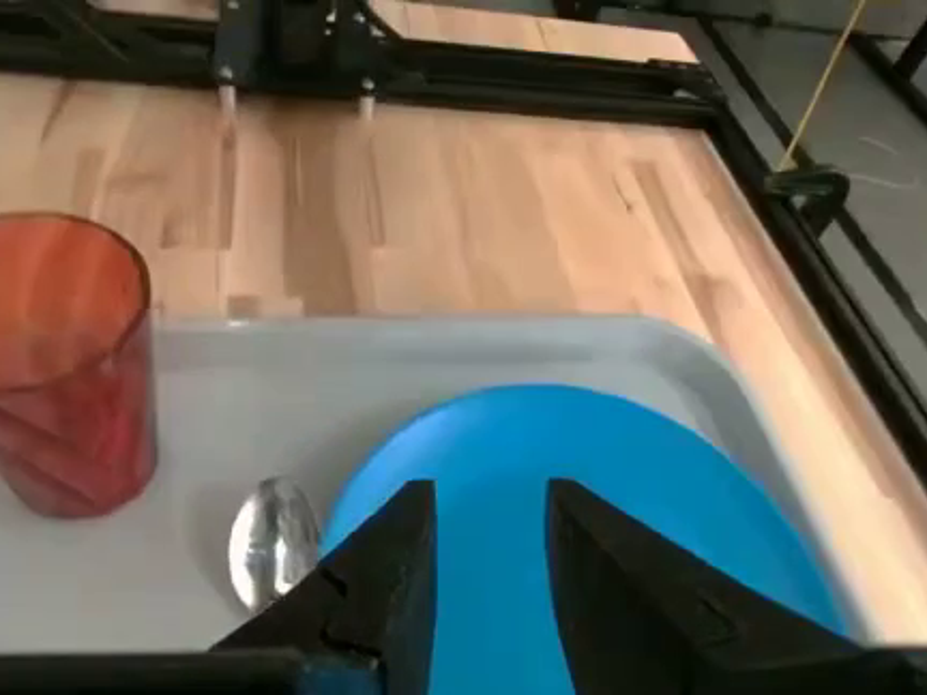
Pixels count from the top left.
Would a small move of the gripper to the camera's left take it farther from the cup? no
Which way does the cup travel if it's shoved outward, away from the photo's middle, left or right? left
